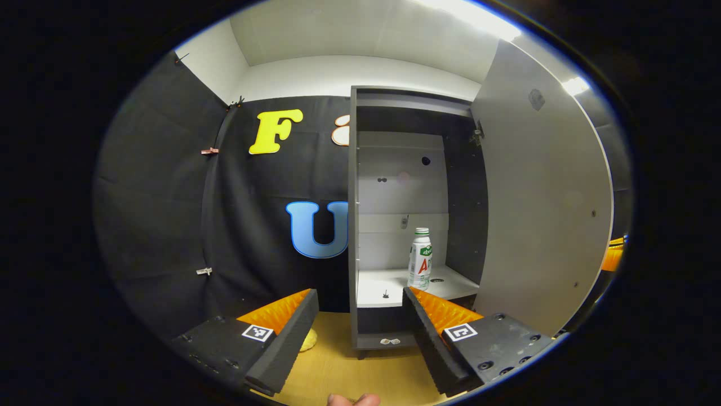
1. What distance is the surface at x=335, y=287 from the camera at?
0.807 m, roughly.
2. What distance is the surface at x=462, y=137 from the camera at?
0.528 m, roughly.
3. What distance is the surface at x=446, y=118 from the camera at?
0.488 m, roughly.
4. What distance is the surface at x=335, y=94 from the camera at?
0.918 m, roughly.
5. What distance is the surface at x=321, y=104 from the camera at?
0.902 m, roughly.
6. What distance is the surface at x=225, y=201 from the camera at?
0.773 m, roughly.
